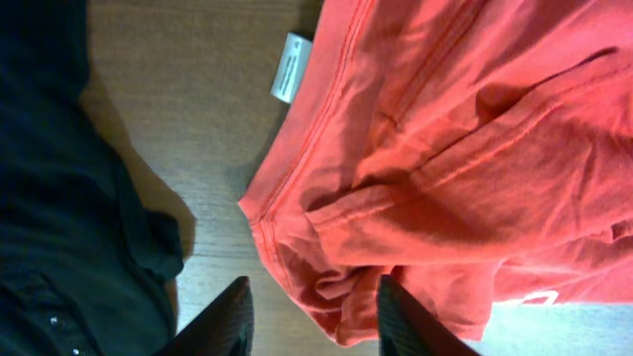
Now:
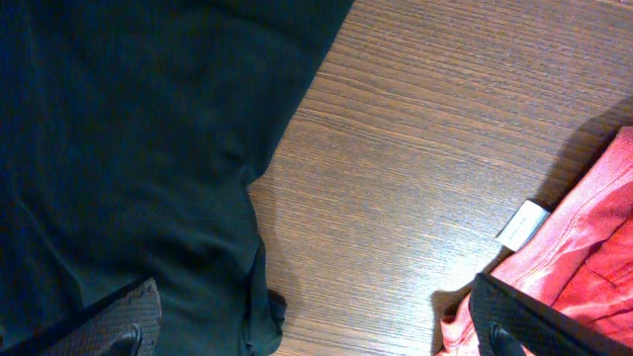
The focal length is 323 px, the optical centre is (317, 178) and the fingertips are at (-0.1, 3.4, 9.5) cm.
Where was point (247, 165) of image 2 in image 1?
[47, 76]
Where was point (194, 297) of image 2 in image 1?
[68, 232]
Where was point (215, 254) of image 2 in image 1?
[71, 183]
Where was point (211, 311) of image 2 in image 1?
[89, 243]
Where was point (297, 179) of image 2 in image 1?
[130, 81]
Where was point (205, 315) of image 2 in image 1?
[83, 248]
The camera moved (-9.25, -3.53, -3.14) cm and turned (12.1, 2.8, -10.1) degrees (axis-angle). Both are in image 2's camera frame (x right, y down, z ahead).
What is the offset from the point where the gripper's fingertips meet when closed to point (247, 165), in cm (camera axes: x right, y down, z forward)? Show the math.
Same point in image 1: (47, 76)
Lens distortion: small
Without the rotation = (47, 76) rotated by (-12.1, -2.8, 10.1) degrees = (52, 99)
Shift in x = 52 - 247 = -195 px
Pixels from centre = 52 - 317 = -265 px
Depth = (focal length * move right - pixels from centre * move ahead) / shift = (323 * (-9.25) - (-265) * (-3.14)) / (-195) = (-2987.75 - 832.1) / (-195) = -3819.85 / (-195) = 19.6 cm
Right of the camera = (x - centre x) * depth / focal length = (247 - 317) * 19.6 / 323 = -4.2 cm
Down from the camera = (y - centre y) * depth / focal length = (165 - 178) * 19.6 / 323 = -0.8 cm
From the fingertips = (right, down, depth) - fingertips = (-4.2, -0.8, 19.6) - (-0.1, 3.4, 9.5) = (-4.1, -4.2, 10.1) cm
Between the fingers? no
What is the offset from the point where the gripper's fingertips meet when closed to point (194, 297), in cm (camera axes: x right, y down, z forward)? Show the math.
Same point in image 1: (68, 232)
Lens distortion: small
Without the rotation = (68, 232) rotated by (-12.1, -2.8, 10.1) degrees = (17, 258)
Shift in x = 17 - 194 = -177 px
Pixels from centre = 17 - 317 = -300 px
Depth = (focal length * move right - pixels from centre * move ahead) / shift = (323 * (-9.25) - (-300) * (-3.14)) / (-177) = (-2987.75 - 942) / (-177) = -3929.75 / (-177) = 22.2 cm
Right of the camera ~ -8.6 cm
Down from the camera ~ 8.3 cm
From the fingertips = (right, down, depth) - fingertips = (-8.6, 8.3, 22.2) - (-0.1, 3.4, 9.5) = (-8.5, 4.9, 12.7) cm
Between the fingers? no
